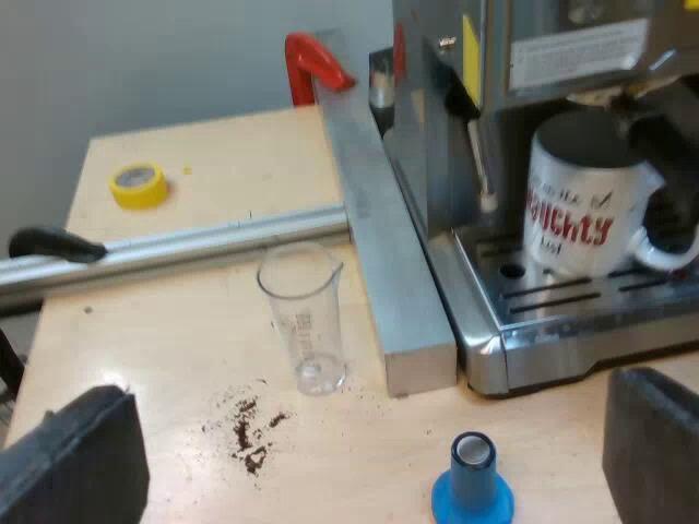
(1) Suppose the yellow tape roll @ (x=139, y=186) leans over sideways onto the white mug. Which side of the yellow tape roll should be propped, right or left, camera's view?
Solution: right
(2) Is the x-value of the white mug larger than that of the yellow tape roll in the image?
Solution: yes
